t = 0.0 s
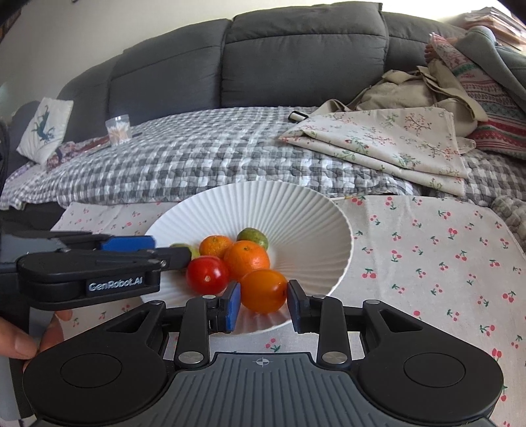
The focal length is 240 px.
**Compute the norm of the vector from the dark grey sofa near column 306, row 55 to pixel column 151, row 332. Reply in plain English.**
Estimated: 32.6 inches.

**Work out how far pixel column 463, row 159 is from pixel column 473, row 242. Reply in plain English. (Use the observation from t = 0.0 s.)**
I get 7.2 inches.

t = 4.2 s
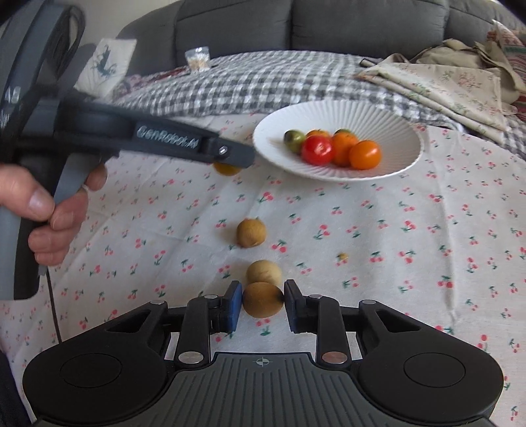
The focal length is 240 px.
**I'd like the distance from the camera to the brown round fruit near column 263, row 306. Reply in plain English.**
The camera is 5.0 inches from the brown round fruit near column 263, row 306.

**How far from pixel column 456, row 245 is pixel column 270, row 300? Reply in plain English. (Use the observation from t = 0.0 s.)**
About 9.2 inches, straight-line.

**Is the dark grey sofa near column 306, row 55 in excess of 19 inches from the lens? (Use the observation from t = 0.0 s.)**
yes

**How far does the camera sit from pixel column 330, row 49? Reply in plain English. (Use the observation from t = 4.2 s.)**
Roughly 26.3 inches.

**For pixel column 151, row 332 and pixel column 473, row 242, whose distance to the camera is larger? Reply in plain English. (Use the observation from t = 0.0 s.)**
My answer is pixel column 473, row 242.

